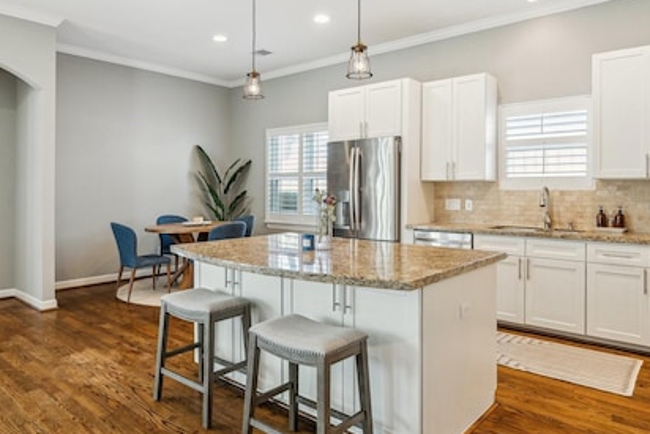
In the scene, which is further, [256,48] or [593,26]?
[256,48]

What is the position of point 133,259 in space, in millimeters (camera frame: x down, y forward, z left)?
(476, 5345, 2174)

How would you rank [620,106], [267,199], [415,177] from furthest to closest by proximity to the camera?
1. [267,199]
2. [415,177]
3. [620,106]

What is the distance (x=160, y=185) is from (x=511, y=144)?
15.3 ft

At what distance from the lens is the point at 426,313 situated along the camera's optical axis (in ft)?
7.34

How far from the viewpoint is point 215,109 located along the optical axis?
7.46m

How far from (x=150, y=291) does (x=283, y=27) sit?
3.48m

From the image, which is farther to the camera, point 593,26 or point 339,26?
point 339,26

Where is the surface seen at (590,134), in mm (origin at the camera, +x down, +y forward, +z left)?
(-735, 4355, -2344)

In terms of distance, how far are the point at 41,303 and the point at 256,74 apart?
11.3 ft

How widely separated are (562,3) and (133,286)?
222 inches

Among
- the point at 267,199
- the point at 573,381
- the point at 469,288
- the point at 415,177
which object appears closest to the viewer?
the point at 469,288

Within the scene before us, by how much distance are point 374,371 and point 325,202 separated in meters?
1.19

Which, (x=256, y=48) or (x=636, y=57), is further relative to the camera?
(x=256, y=48)

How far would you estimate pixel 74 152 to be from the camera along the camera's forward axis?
584 cm

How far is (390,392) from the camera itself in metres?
2.35

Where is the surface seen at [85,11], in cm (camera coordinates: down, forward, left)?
(-204, 456, 239)

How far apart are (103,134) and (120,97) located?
583 mm

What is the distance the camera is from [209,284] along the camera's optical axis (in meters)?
3.25

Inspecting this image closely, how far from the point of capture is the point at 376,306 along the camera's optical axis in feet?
7.81

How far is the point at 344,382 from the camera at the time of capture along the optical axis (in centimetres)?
253

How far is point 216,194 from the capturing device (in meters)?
7.31

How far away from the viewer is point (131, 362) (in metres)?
3.56
